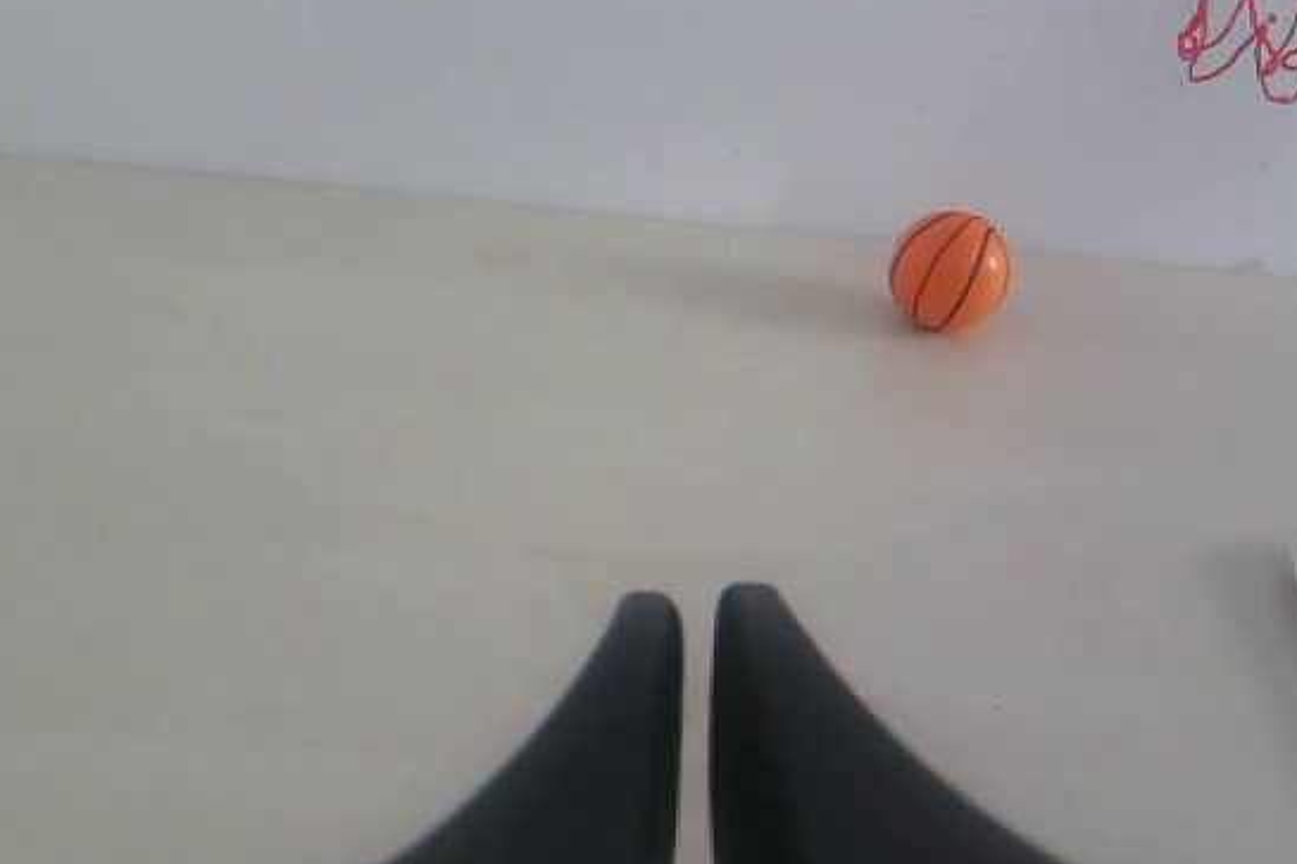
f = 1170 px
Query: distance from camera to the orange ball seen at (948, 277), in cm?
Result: 58.0 centimeters.
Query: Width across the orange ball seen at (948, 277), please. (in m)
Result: 0.058 meters.
